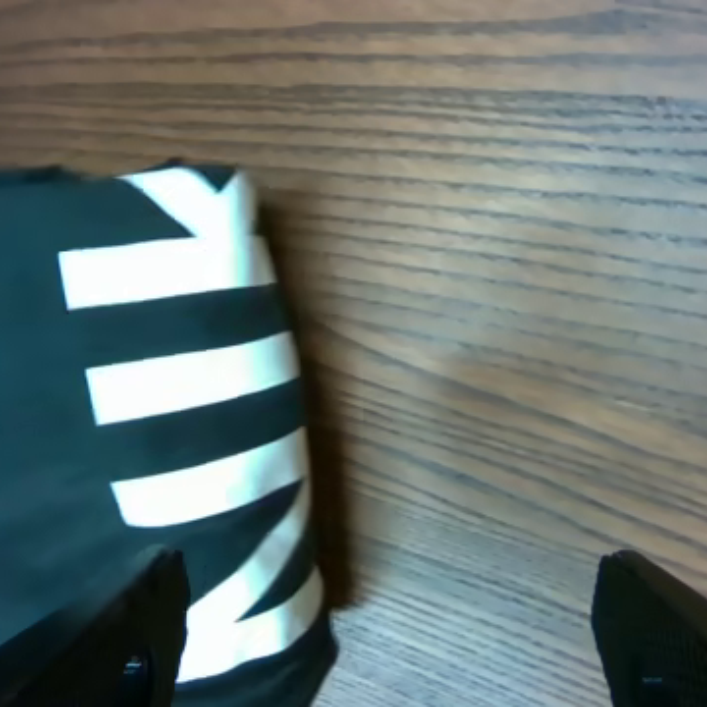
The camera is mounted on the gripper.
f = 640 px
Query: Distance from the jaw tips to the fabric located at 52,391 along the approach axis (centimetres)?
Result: Roughly 10.1 cm
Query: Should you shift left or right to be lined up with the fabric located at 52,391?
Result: Left
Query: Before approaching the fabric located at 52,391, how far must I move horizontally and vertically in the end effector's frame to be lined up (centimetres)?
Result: Left: 10.5 cm, down: 2.2 cm
